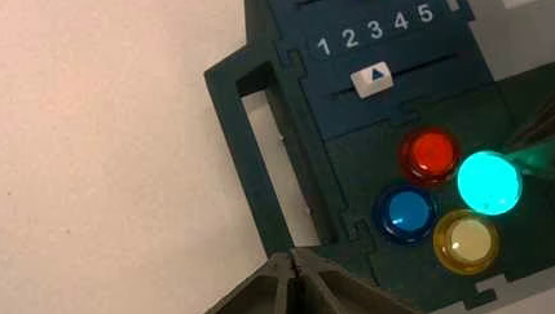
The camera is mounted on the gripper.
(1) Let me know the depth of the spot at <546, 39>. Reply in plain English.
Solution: Along the camera's viewing axis, the spot at <546, 39> is 12.3 inches out.
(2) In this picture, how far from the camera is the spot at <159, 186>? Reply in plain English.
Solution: From the lens, the spot at <159, 186> is about 14.7 inches away.
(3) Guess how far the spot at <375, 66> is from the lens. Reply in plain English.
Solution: The spot at <375, 66> sits 11.4 inches from the camera.
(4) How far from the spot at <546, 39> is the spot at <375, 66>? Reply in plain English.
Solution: The spot at <546, 39> lies at a distance from the spot at <375, 66> of about 4.0 inches.
